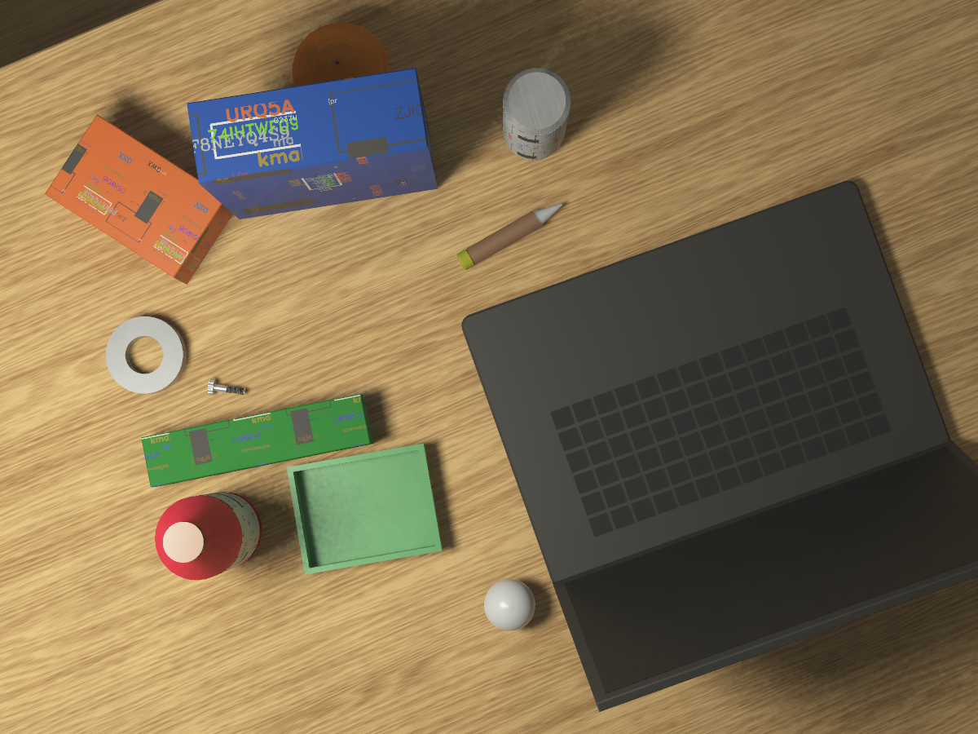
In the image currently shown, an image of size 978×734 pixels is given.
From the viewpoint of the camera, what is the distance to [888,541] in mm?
1432

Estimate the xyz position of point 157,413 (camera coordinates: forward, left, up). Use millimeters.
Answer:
(1577, 281, -39)

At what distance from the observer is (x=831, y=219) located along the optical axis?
156.9 centimetres

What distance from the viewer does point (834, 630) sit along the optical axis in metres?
1.566

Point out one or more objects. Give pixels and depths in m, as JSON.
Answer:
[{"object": "bolt", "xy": [222, 388], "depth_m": 1.567}, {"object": "laptop", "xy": [727, 444], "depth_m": 1.561}]

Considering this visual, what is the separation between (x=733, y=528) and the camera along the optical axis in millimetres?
1539

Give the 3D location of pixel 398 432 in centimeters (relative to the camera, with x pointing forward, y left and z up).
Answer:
(157.5, 7.6, -5.6)

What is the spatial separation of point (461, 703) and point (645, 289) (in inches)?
15.00

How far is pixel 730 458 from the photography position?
156.0 cm

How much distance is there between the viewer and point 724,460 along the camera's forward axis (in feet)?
5.117

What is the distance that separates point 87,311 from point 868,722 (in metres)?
0.745

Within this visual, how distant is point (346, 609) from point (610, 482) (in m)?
0.246

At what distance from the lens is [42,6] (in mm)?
2448

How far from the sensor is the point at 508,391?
156.4 cm

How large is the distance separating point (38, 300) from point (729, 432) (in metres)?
0.595
